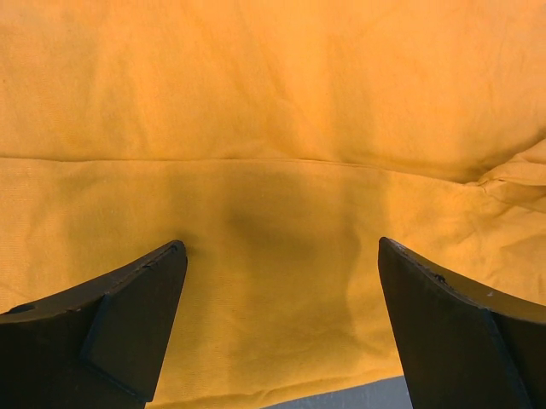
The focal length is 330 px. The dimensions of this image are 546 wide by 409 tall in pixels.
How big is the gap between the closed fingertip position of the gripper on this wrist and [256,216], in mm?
19

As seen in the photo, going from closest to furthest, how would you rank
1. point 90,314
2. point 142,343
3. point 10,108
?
point 90,314 → point 142,343 → point 10,108

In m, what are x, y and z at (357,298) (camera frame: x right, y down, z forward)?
(0.039, 0.045, 0.161)

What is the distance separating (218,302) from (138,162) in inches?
2.85

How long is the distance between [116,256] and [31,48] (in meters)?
0.097

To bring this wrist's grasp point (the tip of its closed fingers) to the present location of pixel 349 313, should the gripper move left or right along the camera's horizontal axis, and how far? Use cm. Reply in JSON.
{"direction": "right", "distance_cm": 3.4}

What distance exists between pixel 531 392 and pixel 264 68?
0.507ft

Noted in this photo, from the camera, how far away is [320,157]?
16.6cm

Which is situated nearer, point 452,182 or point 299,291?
point 299,291

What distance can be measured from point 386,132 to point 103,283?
14.8cm

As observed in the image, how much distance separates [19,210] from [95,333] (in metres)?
0.091

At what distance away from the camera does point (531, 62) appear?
0.201 metres

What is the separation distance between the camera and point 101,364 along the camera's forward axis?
0.081 m

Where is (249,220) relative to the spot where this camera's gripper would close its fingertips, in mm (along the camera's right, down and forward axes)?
(-14, -12, 6)

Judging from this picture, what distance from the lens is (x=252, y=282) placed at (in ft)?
0.503

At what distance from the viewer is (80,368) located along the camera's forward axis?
0.074 m

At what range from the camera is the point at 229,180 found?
0.511 ft

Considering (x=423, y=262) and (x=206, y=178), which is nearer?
(x=423, y=262)

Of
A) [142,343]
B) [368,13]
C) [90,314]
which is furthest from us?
[368,13]

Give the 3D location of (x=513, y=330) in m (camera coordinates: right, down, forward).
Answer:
(0.044, 0.023, 0.061)

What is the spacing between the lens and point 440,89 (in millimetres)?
185

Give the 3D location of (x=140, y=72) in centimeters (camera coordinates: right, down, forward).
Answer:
(-6.3, -6.1, 15.2)

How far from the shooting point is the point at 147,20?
0.154 m

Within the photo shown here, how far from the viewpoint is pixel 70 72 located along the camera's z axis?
14.5 cm

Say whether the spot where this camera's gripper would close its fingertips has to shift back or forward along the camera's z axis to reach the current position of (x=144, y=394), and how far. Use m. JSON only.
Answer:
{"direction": "back", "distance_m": 0.043}

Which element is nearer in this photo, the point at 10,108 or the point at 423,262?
the point at 423,262
